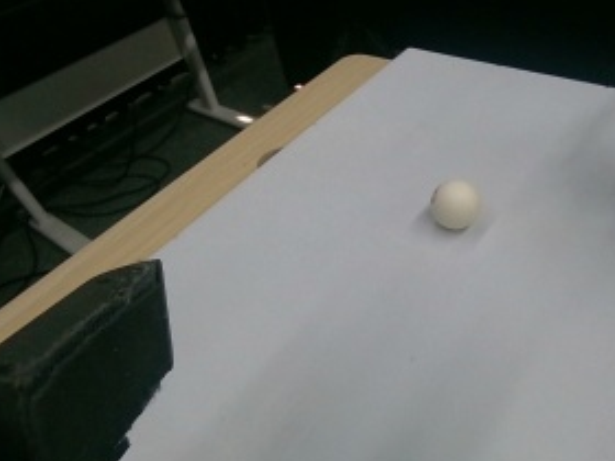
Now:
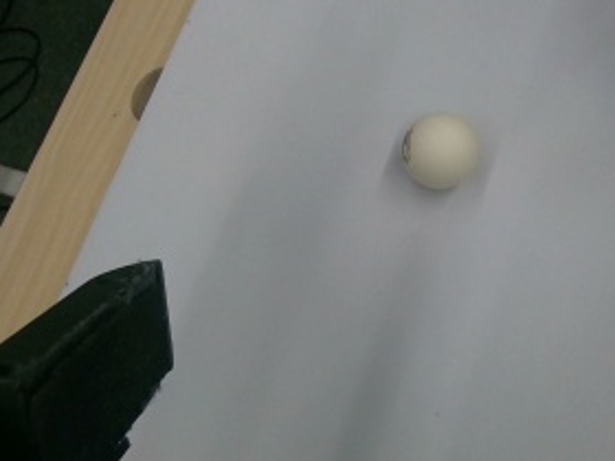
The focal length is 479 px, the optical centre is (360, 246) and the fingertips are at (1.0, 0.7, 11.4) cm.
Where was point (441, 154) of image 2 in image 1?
[456, 200]
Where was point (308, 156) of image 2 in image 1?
[366, 201]
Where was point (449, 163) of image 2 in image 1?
[461, 208]
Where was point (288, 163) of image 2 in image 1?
[350, 203]
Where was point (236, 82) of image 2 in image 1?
[330, 159]
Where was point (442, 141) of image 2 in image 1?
[458, 193]
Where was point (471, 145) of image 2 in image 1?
[477, 202]
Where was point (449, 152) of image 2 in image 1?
[462, 201]
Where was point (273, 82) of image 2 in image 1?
[355, 162]
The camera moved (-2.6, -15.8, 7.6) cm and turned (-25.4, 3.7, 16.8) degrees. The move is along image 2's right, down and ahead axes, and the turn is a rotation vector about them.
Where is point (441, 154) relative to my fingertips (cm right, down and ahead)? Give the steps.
In image 1: (456, 200)
Lens distortion: small
Without the rotation = (456, 200) rotated by (25.4, -3.7, -16.8) degrees = (383, -63)
Disparity in y = -63 - 154 = -217 px
Pixels from centre = -63 - 246 = -309 px
Depth = (focal length * move down - pixels from centre * move ahead) / disparity = (479 * (-15.8) - (-309) * 7.6) / (-217) = (-7568.2 - (-2348.4)) / (-217) = -5219.8 / (-217) = 24.1 cm
Right of the camera = (x - centre x) * depth / focal length = (441 - 360) * 24.1 / 479 = 4.1 cm
Down from the camera = (y - centre y) * depth / focal length = (154 - 246) * 24.1 / 479 = -4.6 cm
From the fingertips = (right, down, depth) - fingertips = (4.1, -4.6, 24.1) - (1.0, 0.7, 11.4) = (3.1, -5.3, 12.7) cm
Would closing now pinch that exact spot? no
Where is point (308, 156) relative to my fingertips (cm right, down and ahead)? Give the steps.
In image 1: (366, 201)
Lens distortion: small
Without the rotation = (366, 201) rotated by (25.4, -3.7, -16.8) degrees = (283, -31)
Disparity in y = -31 - 156 = -187 px
Pixels from centre = -31 - 246 = -277 px
Depth = (focal length * move down - pixels from centre * move ahead) / disparity = (479 * (-15.8) - (-277) * 7.6) / (-187) = (-7568.2 - (-2105.2)) / (-187) = -5463 / (-187) = 29.2 cm
Right of the camera = (x - centre x) * depth / focal length = (308 - 360) * 29.2 / 479 = -3.2 cm
Down from the camera = (y - centre y) * depth / focal length = (156 - 246) * 29.2 / 479 = -5.5 cm
From the fingertips = (right, down, depth) - fingertips = (-3.2, -5.5, 29.2) - (1.0, 0.7, 11.4) = (-4.2, -6.2, 17.8) cm
Would closing now pinch that exact spot? no
